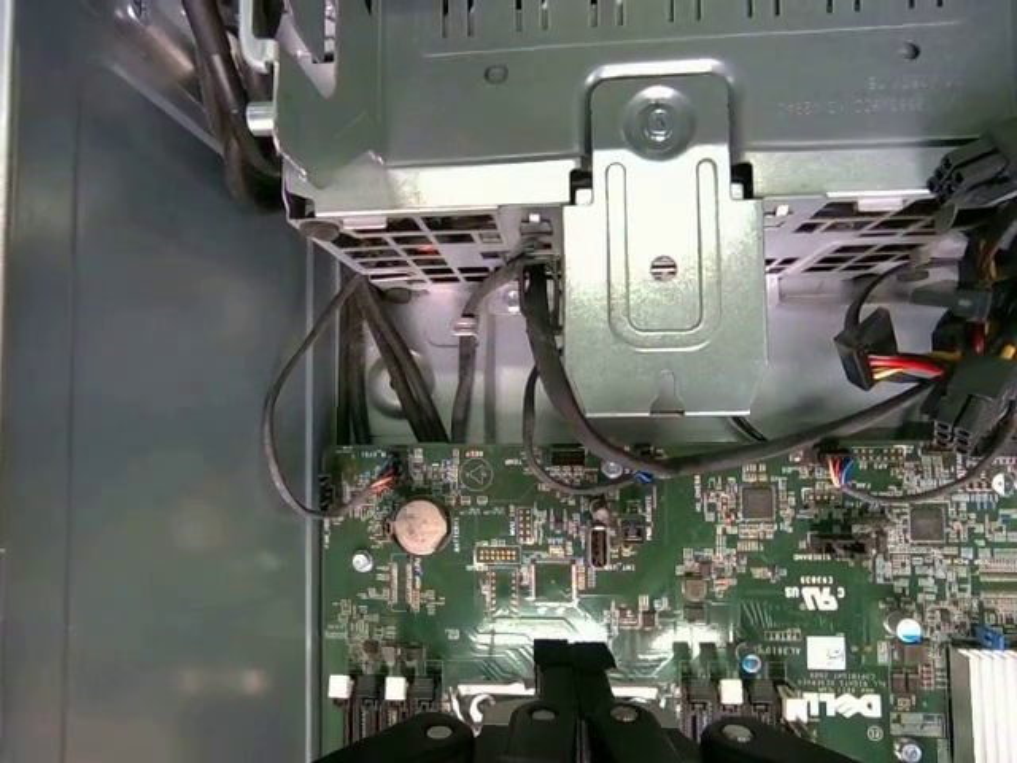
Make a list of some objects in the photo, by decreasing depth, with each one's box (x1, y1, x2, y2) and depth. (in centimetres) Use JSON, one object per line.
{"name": "black cable", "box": [345, 308, 372, 445], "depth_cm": 25.7}
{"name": "black cable", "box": [335, 299, 354, 445], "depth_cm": 25.5}
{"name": "black cable", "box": [451, 258, 524, 443], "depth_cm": 25.1}
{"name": "black cable", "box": [358, 283, 450, 443], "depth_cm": 25.1}
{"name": "black cable", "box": [261, 277, 372, 520], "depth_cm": 22.9}
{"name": "green circuit board", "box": [321, 442, 1017, 763], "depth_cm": 22.4}
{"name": "black power connector", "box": [834, 308, 898, 391], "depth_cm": 18.5}
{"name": "black cable", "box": [221, 132, 283, 211], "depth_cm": 17.5}
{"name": "black power connector", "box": [931, 312, 974, 354], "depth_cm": 16.1}
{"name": "black cable", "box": [521, 265, 933, 477], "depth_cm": 16.1}
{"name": "metal bracket", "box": [564, 73, 768, 418], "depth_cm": 15.1}
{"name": "black power connector", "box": [923, 356, 1017, 455], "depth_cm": 13.8}
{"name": "black power connector", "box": [928, 119, 1017, 208], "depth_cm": 13.6}
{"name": "black cable", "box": [183, 0, 280, 178], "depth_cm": 13.4}
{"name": "metal bracket", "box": [238, 0, 278, 73], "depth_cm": 10.1}

